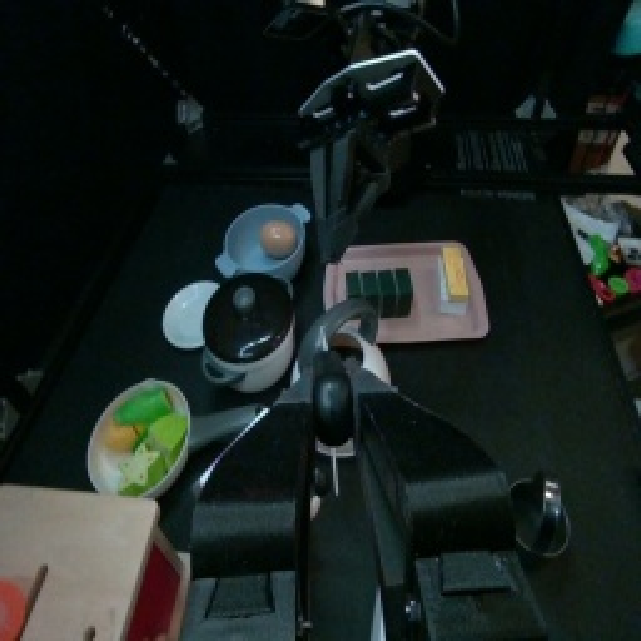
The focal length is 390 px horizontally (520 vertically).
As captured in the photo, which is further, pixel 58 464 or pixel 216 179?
pixel 216 179

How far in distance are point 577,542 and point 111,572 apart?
38.9cm

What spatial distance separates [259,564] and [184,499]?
362 mm

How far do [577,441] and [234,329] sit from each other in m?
0.369

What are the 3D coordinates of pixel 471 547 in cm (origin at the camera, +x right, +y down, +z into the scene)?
(2.8, 3.1, 7.2)

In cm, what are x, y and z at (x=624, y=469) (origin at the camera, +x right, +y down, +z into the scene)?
(30.2, 11.0, 38.8)

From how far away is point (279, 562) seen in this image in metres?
0.070

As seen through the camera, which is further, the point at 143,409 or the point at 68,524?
the point at 143,409

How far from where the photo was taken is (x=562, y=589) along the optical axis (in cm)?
33.7

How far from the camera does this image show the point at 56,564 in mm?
272

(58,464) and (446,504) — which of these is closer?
(446,504)

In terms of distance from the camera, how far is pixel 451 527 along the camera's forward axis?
0.234 feet

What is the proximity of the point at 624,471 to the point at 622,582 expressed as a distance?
3.37 inches

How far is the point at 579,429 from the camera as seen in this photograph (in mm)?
411

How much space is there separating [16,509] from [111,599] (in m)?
0.102

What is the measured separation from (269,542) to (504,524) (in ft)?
0.141

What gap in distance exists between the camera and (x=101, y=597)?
0.261 m

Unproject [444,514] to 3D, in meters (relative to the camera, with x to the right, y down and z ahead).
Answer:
(0.022, 0.026, 0.071)

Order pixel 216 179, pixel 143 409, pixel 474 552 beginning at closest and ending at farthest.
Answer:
pixel 474 552, pixel 143 409, pixel 216 179

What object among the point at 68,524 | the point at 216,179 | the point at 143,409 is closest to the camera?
the point at 68,524

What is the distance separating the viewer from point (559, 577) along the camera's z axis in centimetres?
34.1

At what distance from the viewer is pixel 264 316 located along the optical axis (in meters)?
0.427

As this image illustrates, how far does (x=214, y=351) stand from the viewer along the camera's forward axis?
0.411 m
